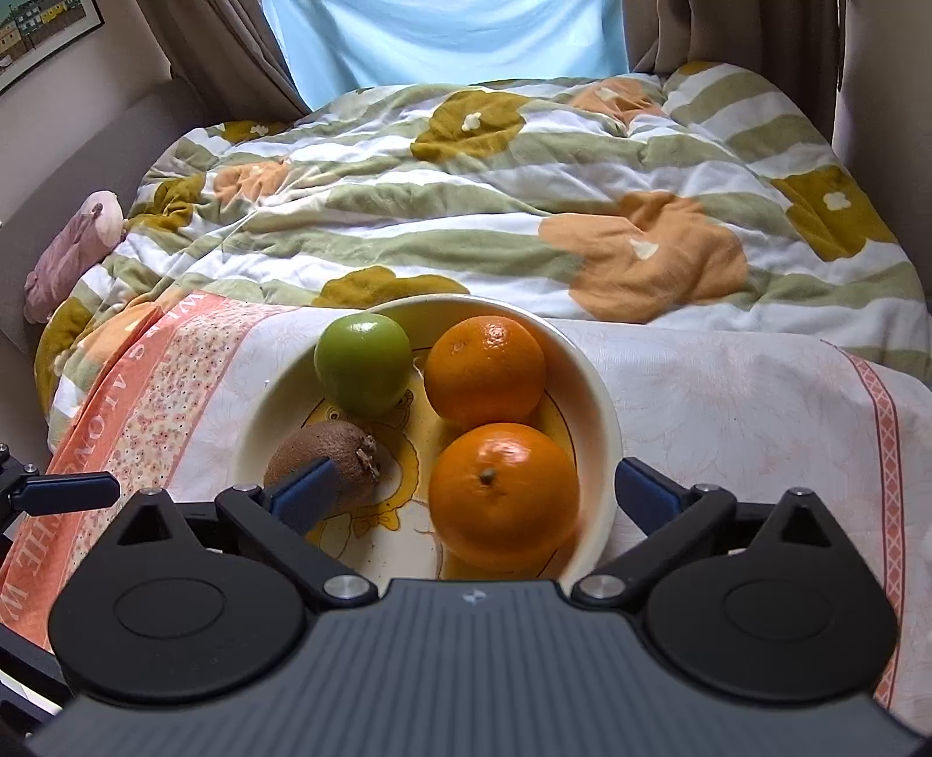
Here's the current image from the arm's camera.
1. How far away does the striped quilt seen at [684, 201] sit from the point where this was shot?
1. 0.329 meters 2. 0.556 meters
2. 0.556 meters
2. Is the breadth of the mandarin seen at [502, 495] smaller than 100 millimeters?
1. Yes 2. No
1. Yes
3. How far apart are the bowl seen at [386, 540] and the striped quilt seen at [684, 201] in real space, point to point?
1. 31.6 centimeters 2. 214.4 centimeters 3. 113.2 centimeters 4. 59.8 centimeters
4. 59.8 centimeters
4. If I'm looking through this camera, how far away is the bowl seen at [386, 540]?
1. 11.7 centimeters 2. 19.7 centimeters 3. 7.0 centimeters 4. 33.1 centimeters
2. 19.7 centimeters
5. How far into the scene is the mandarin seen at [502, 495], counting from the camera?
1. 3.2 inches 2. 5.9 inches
2. 5.9 inches
